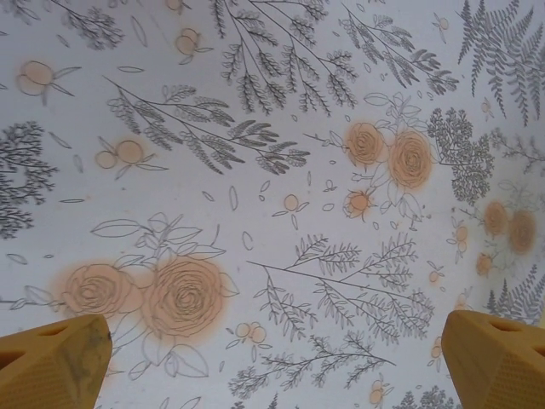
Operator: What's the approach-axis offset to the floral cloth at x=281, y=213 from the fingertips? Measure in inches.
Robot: 4.1
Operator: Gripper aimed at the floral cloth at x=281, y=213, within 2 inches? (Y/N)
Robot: Y.
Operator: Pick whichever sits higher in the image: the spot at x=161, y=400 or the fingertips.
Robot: The fingertips.
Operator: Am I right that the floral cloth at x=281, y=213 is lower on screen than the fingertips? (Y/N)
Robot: N.
